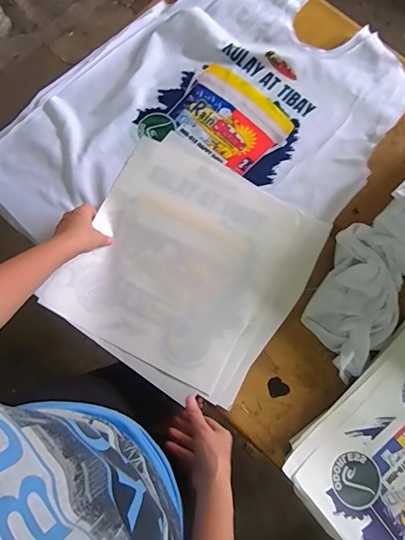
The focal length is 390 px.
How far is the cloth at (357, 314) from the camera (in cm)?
63.0
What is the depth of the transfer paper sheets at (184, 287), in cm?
64.7
